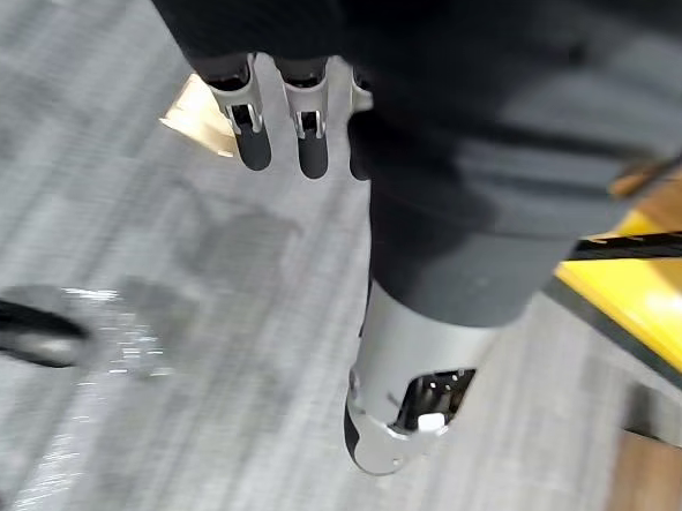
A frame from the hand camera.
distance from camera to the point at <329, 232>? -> I'd say 67.7 cm.
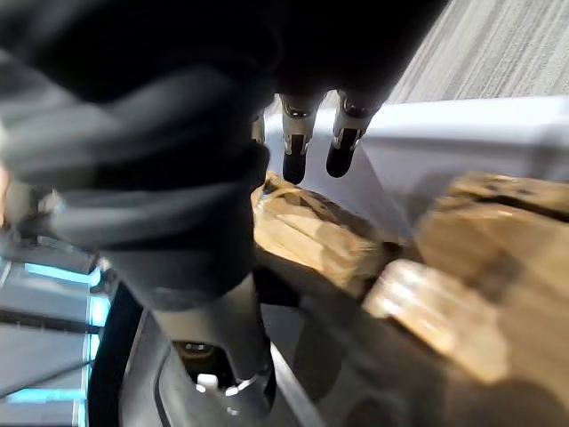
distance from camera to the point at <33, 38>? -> I'd say 3.4 cm.
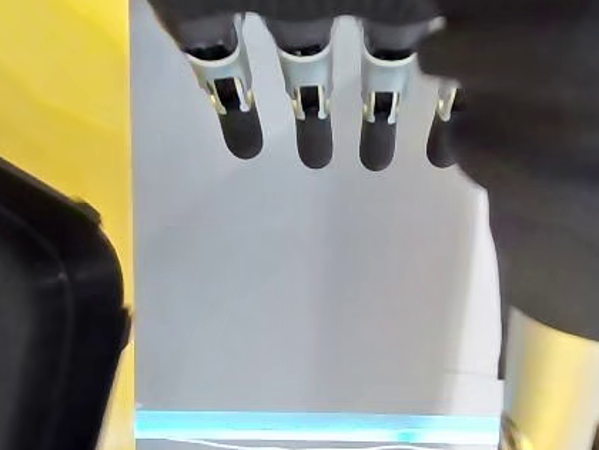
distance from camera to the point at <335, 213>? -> I'd say 58.2 cm.
